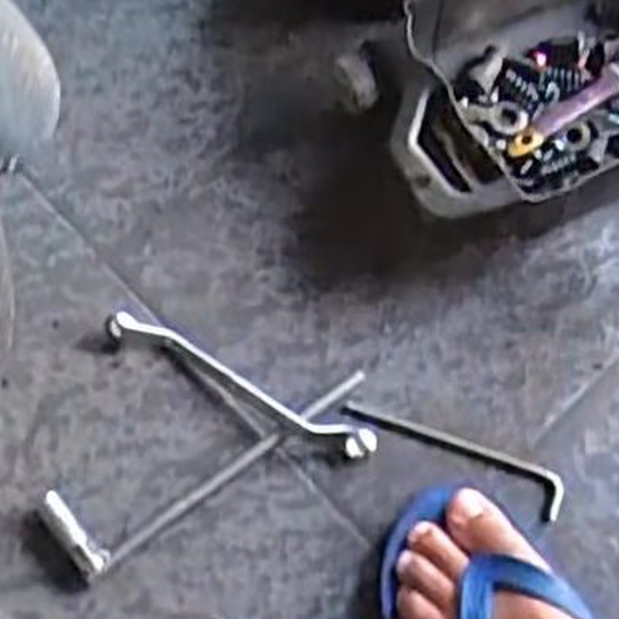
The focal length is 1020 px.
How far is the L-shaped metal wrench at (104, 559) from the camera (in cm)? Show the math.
Opposite edges: (73, 563), (362, 371)
Actual size parallel to the image plane ≈ 22.0 cm
Apparent size = √((362 − 73)² + (563 − 371)²) = 347 px
Depth = focal length × actual size ÷ apparent size = 1020 × 22.0 ÷ 347 = 64.7 cm
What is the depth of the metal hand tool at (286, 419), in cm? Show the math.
Opposite edges: (107, 320), (372, 452)
Actual size parallel to the image plane ≈ 19.3 cm
Apparent size = √((372 − 107)² + (452 − 320)²) = 296 px
Depth = focal length × actual size ÷ apparent size = 1020 × 19.3 ÷ 296 = 66.5 cm
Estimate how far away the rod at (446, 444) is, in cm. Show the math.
Opposite edges: (344, 401), (558, 516)
Actual size parallel to the image plane ≈ 15.6 cm
Apparent size = √((558 − 344)² + (516 − 401)²) = 243 px
Depth = focal length × actual size ÷ apparent size = 1020 × 15.6 ÷ 243 = 65.5 cm
